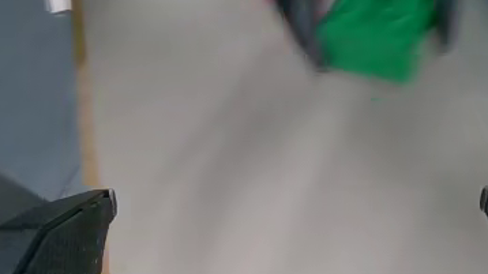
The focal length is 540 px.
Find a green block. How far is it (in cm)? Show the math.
Location: (372, 30)
Endpoints: (326, 15), (422, 35)
Apparent size = sqrt((422 - 326)^2 + (35 - 15)^2) = 98 px
Physical size: about 3.6 cm
Depth = focal length * physical size / apparent size = 540 * 3.6 / 98 = 19.8 cm
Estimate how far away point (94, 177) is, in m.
0.213
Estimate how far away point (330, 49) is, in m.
0.200
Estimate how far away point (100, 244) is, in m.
0.098
